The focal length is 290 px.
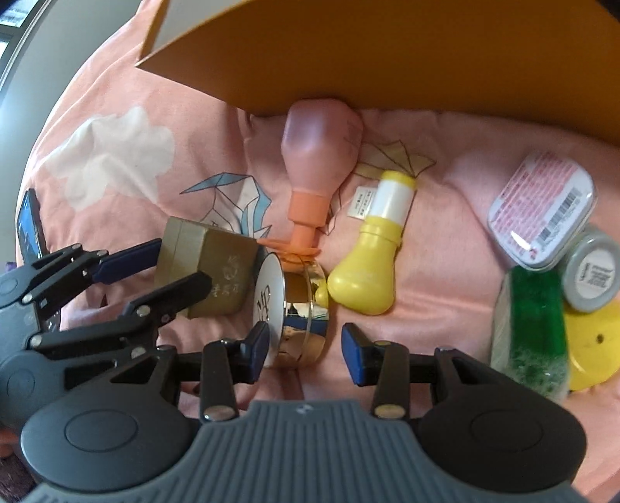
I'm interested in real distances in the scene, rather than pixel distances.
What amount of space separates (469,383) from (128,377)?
0.10m

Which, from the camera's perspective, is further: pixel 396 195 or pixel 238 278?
pixel 238 278

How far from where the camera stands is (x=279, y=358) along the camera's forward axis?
158 mm

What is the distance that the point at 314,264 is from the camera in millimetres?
178

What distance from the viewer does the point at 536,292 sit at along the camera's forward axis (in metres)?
0.10

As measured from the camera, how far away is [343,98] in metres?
0.16

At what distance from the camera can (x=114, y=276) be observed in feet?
0.53

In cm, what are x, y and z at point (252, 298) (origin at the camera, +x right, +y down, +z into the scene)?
(-3.6, 2.6, 20.0)

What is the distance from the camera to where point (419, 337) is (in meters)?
0.15

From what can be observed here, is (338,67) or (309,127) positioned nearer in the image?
(338,67)

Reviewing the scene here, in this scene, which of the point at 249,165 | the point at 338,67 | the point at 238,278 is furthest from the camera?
the point at 249,165

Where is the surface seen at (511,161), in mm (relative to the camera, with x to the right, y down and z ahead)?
(113, -54, 123)

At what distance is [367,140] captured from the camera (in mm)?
178

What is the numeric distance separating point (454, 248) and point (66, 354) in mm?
208

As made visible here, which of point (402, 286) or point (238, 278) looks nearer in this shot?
point (402, 286)

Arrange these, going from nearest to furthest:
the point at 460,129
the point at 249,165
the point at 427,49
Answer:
1. the point at 427,49
2. the point at 460,129
3. the point at 249,165

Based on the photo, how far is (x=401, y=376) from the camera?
7.4cm

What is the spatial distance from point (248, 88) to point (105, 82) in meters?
0.20

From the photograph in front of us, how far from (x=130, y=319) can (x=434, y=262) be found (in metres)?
0.16

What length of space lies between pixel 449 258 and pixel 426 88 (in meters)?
0.09

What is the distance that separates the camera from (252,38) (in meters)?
0.10

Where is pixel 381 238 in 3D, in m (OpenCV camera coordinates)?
(0.042, -0.012, 0.158)

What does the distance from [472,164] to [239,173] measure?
0.550 ft
